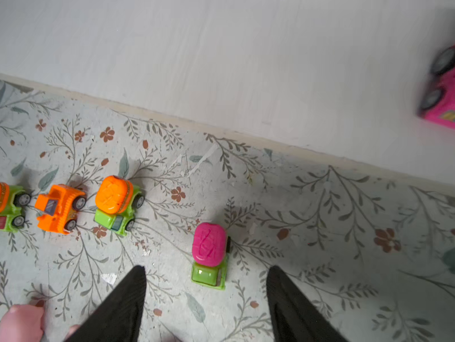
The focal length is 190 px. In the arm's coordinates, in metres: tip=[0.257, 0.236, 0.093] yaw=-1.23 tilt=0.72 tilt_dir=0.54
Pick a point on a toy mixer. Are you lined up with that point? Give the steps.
Toy mixer: at (209, 254)
Going straight down, the gripper lands at: (216, 255)
Offset right in the picture ≈ -0.006 m
Offset up in the picture ≈ 0.001 m
Picture right, in the arm's axes = (cos(yaw), sin(yaw)) = (cos(-1.23), sin(-1.23)) = (0.334, -0.942)
Picture up, in the arm's axes = (-sin(yaw), cos(yaw)) = (0.942, 0.334)
Move = offset right * picture right + offset up * picture up = -0.006 * (0.334, -0.942) + 0.001 * (0.942, 0.334) = (-0.001, 0.006) m
New position = tip + move = (0.257, 0.236) + (-0.001, 0.006) = (0.256, 0.242) m
Length of the move = sqrt((-0.001)^2 + 0.006^2) = 0.006 m
Lined up (within 0.02 m)? 0.006 < 0.02, so yes
